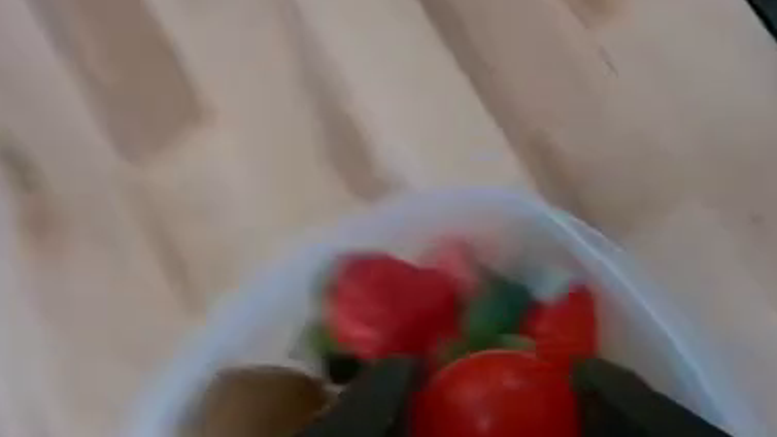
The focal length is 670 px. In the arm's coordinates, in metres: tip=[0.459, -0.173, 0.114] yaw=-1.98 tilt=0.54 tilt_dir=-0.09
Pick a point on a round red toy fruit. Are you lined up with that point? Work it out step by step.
Round red toy fruit: pixel (493, 423)
Going straight down, the gripper lands at: (504, 390)
Error right in the picture ≈ 0.000 m
Error up in the picture ≈ -0.004 m
Picture right, in the arm's axes = (cos(yaw), sin(yaw)) = (cos(-1.98), sin(-1.98)) = (-0.398, -0.917)
Picture up, in the arm's axes = (-sin(yaw), cos(yaw)) = (0.917, -0.398)
Move = error right · picture right + error up · picture up = 0.000 · (-0.398, -0.917) + (-0.004) · (0.917, -0.398) = (-0.004, 0.002) m
Goal = tip + move = (0.459, -0.173) + (-0.004, 0.002) = (0.455, -0.171) m
Length of the move = √((-0.004)² + 0.002²) = 0.004 m
Lined up (within 0.02 m)? 0.004 < 0.02, so yes
